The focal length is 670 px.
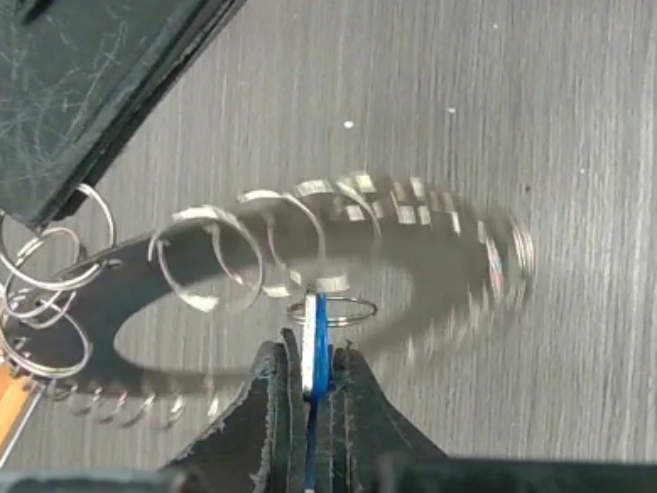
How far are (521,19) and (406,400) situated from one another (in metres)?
0.213

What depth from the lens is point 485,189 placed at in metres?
0.354

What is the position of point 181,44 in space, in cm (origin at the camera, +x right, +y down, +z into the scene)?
(-2.6, -3.6, 12.0)

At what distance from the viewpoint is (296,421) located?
9.9cm

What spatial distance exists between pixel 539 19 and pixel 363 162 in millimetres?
120

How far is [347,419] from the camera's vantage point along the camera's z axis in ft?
0.322

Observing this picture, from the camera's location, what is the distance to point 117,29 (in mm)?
115

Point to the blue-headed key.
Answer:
(318, 321)

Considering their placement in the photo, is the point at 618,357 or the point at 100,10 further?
the point at 618,357

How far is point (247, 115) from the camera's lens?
0.427 meters

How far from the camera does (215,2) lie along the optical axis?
0.119m

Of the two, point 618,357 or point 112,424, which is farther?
point 112,424

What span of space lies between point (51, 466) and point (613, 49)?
0.453m

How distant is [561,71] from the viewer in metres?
0.342

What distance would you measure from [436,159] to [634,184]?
4.00 inches

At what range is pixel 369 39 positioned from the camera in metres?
0.393

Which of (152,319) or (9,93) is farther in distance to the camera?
(152,319)

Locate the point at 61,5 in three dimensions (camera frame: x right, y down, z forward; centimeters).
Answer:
(-4.6, -4.1, 11.5)
